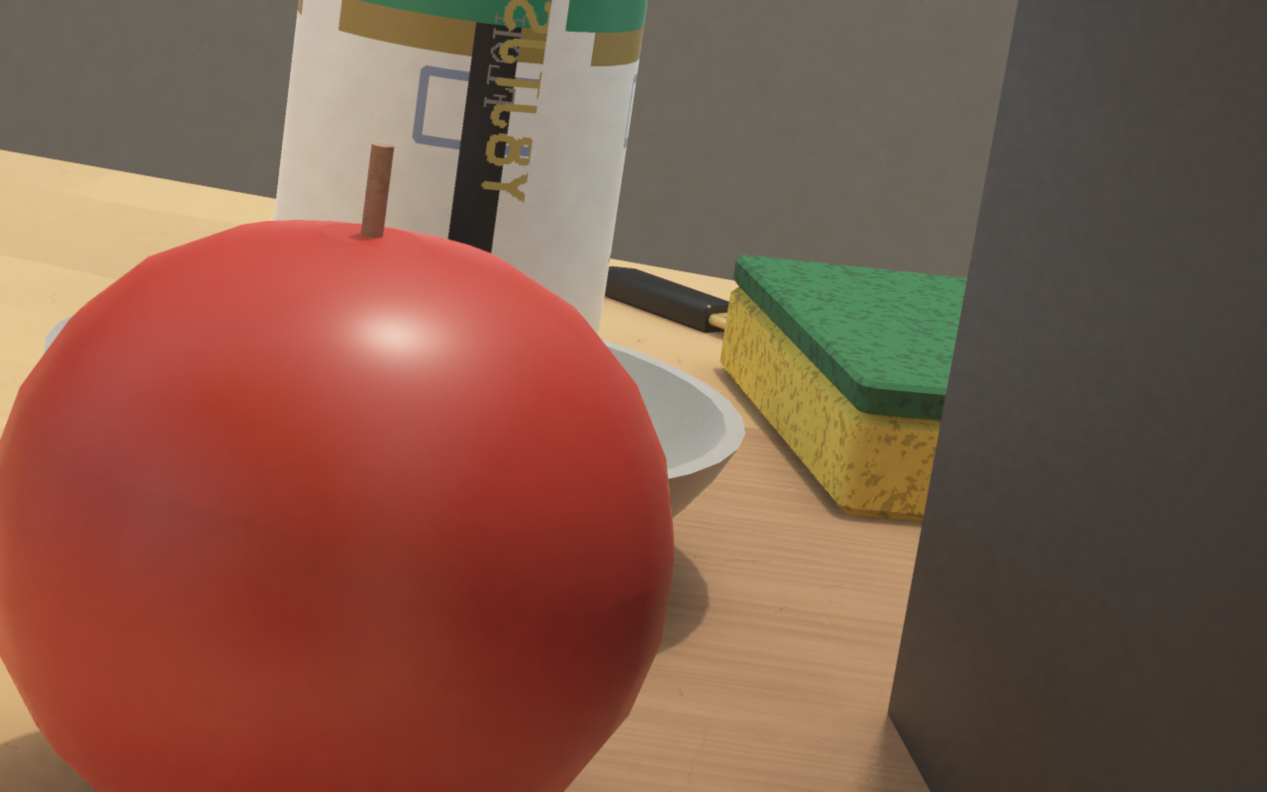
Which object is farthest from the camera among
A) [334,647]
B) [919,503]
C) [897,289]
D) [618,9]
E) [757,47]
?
[757,47]

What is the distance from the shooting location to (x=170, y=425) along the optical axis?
0.855 ft

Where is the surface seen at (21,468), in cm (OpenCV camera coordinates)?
(-6.5, 0.8, 27.3)

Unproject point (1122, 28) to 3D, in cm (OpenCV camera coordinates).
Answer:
(5.7, -4.2, 29.9)

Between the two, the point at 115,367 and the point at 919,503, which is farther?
the point at 919,503

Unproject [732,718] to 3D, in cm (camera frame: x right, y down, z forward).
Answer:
(1.4, 4.4, 35.7)

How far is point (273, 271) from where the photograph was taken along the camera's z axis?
0.892ft

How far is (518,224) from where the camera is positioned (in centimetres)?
49.3

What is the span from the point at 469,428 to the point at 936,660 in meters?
0.106

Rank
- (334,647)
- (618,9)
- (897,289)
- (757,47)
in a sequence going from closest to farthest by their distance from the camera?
(334,647) < (618,9) < (897,289) < (757,47)

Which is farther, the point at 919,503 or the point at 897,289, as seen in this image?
the point at 897,289

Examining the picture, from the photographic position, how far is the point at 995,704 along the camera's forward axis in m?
0.318

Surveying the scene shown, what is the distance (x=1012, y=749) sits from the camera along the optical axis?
0.310 metres

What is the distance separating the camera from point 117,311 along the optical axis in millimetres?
275

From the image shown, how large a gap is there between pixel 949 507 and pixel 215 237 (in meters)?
0.113

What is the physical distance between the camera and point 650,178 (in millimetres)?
2810

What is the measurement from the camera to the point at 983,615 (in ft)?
1.074

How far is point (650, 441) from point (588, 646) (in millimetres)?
27

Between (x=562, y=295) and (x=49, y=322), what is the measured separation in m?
0.101

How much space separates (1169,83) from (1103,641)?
61 mm

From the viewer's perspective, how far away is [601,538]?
0.271m

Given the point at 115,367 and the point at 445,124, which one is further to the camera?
the point at 445,124
